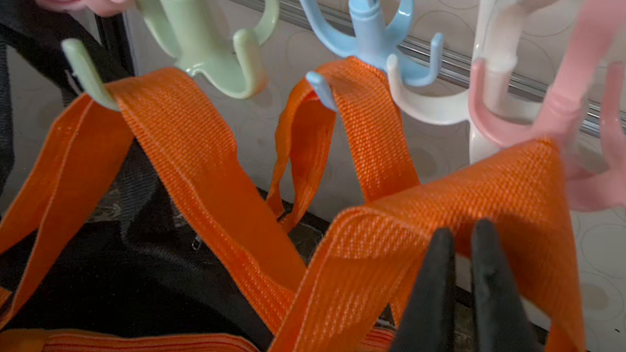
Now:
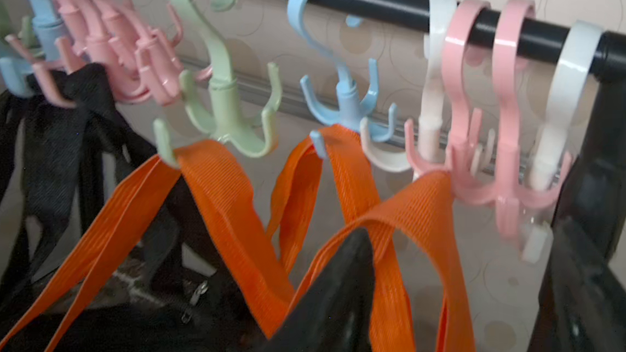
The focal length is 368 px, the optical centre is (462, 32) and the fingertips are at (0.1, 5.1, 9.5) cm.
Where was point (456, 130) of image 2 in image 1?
[564, 89]
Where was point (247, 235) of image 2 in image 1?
[226, 206]
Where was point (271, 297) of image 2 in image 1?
[267, 281]
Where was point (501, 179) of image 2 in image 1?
out of view
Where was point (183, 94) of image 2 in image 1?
[137, 1]
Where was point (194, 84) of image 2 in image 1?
out of view
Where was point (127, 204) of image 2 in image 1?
[66, 149]
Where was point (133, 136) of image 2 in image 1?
[62, 58]
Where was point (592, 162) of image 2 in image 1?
out of view
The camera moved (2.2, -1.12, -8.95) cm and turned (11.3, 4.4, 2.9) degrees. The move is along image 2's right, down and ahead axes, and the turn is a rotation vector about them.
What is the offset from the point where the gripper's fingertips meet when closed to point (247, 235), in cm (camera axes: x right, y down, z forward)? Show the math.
Match in image 1: (226, 206)
Lens distortion: small
With the camera's turn undone = (226, 206) rotated by (-11.3, -4.4, -2.9) degrees = (161, 336)
Disparity in y = 336 - 235 = 101 px
Pixels from centre = 336 - 32 = 304 px
Depth = (focal length × move down - pixels from centre × move ahead) / disparity = (368 × (-1.12) - 304 × (-8.95)) / 101 = (-412.16 - (-2720.8)) / 101 = 2308.64 / 101 = 22.9 cm
Right of the camera ≈ -13.5 cm
Down from the camera ≈ 11.8 cm
From the fingertips = (right, down, depth) - fingertips = (-13.5, 11.8, 22.9) - (0.1, 5.1, 9.5) = (-13.6, 6.7, 13.4) cm
If I closed now, would that point be between the fingertips? no
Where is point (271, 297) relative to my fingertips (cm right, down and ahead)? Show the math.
Match in image 1: (267, 281)
Lens distortion: small
With the camera's turn undone = (267, 281) rotated by (-11.3, -4.4, -2.9) degrees = (206, 436)
Disparity in y = 436 - 297 = 139 px
Pixels from centre = 436 - 32 = 404 px
Depth = (focal length × move down - pixels from centre × move ahead) / disparity = (368 × (-1.12) - 404 × (-8.95)) / 139 = (-412.16 - (-3615.8)) / 139 = 3203.64 / 139 = 23.0 cm
Right of the camera ≈ -12.0 cm
Down from the camera ≈ 15.5 cm
From the fingertips = (right, down, depth) - fingertips = (-12.0, 15.5, 23.0) - (0.1, 5.1, 9.5) = (-12.1, 10.4, 13.5) cm
If I closed now, would that point be between the fingertips? no
